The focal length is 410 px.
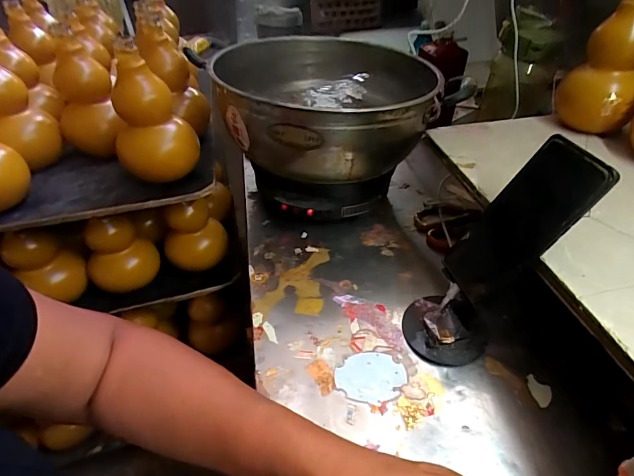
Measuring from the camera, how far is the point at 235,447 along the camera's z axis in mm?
271

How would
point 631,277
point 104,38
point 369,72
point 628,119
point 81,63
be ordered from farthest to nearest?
1. point 104,38
2. point 369,72
3. point 81,63
4. point 628,119
5. point 631,277

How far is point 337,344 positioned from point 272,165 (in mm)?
236

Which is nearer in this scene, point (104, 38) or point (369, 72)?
point (369, 72)

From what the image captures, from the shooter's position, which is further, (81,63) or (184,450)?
(81,63)

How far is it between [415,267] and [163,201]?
33.0 centimetres

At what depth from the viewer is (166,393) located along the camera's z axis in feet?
0.98

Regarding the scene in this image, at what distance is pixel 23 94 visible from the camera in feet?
1.85

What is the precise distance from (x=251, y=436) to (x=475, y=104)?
748 millimetres

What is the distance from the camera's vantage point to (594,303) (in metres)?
0.30

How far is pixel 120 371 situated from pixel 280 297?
0.20 m

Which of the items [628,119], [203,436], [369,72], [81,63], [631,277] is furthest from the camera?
[369,72]

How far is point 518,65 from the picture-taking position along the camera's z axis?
0.59 meters

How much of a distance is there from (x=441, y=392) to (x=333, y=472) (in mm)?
202

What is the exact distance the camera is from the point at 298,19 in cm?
84.4

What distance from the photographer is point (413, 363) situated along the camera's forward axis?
1.361ft

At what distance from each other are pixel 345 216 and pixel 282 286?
15.3 cm

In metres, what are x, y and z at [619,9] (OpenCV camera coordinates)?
(0.351, -0.264, 0.446)

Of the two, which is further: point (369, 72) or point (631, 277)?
point (369, 72)

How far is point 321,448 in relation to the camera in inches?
9.56

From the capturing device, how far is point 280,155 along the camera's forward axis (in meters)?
0.49

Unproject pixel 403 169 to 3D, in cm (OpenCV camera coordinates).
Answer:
(14.3, -11.3, 65.8)

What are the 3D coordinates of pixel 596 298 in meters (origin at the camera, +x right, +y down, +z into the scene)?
(0.223, 0.048, 0.309)
